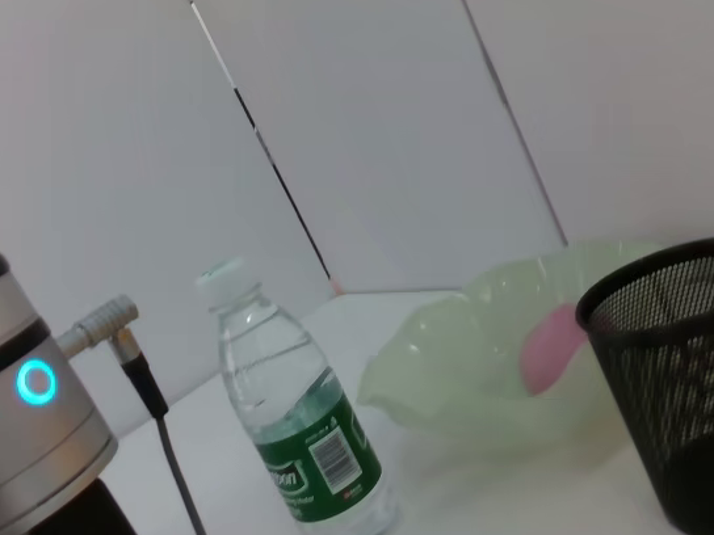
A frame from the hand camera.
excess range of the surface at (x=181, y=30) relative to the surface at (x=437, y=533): 46.6 cm
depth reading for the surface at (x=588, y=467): 43.1 cm
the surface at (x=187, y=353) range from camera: 90.6 cm
